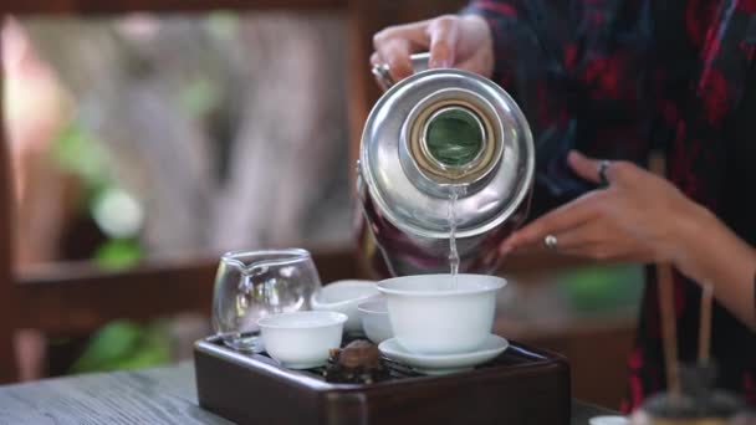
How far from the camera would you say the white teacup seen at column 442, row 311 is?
Estimated at 142.2 cm.
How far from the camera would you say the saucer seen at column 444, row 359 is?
Estimated at 142.8 cm.
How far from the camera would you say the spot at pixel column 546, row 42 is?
Estimated at 187.1 cm.
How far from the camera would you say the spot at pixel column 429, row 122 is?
Estimated at 154.7 cm.
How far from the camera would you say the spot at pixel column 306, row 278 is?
Estimated at 159.2 cm.
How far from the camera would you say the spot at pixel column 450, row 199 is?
Estimated at 156.3 cm.
